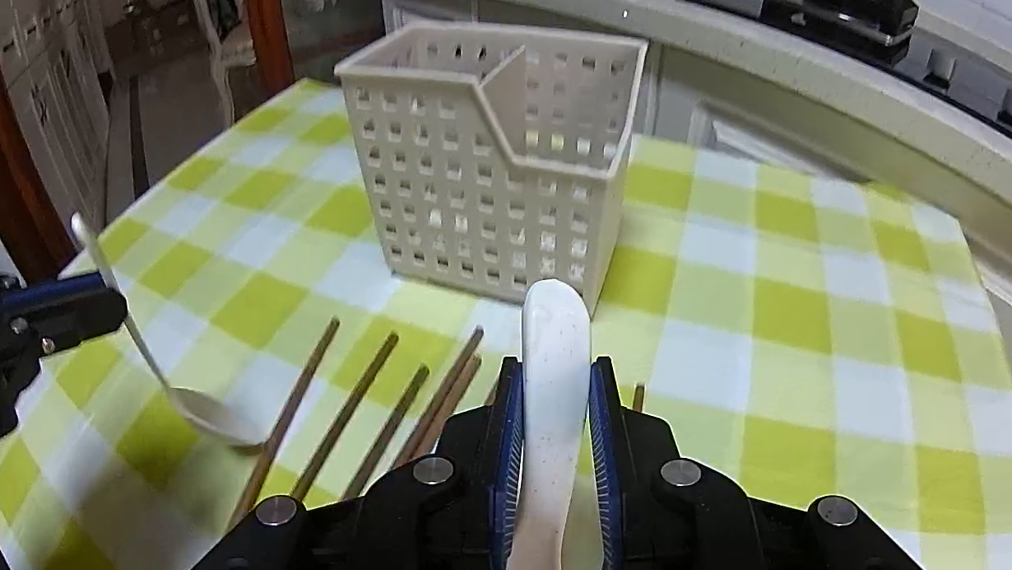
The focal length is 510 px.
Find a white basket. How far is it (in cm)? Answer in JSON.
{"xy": [490, 136], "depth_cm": 23.5}
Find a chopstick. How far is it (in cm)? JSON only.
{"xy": [289, 407], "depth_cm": 24.9}
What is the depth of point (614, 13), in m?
0.589
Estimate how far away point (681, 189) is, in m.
0.417
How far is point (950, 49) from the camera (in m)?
0.589
